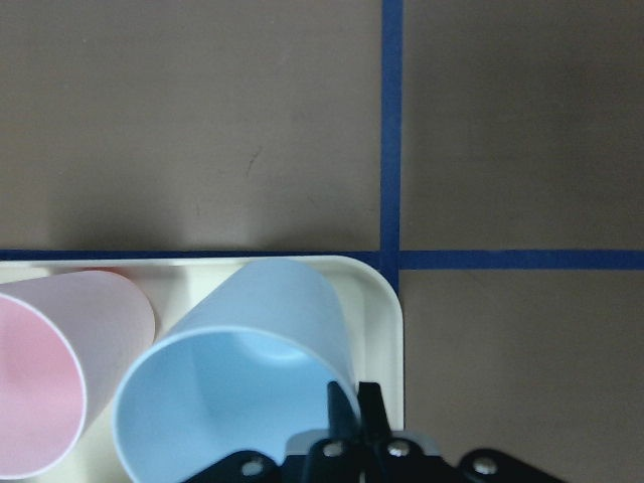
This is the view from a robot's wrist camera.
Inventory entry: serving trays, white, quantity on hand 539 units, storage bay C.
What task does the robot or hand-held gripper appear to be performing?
The gripper appears to be handling a cup at a tray.
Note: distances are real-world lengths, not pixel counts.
Any idea how far the point at [291, 132] is from the point at [283, 320]?
118 millimetres
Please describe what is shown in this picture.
A dark gripper is at the rim of a light blue cup lying beside a pink cup on a white tray, which rests on a greyish-brown surface marked with crossing blue lines.
quick q: the light blue IKEA cup located at [232, 393] farther from cam than the point at [291, 132]? Yes or no?
No
For this image, determine the depth of the point at [626, 75].
216 millimetres
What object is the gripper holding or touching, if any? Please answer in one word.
Cup
How far back from the lens is the point at [614, 95]?
218 millimetres
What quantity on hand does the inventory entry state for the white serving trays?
The inventory entry states a quantity on hand of 539 units.
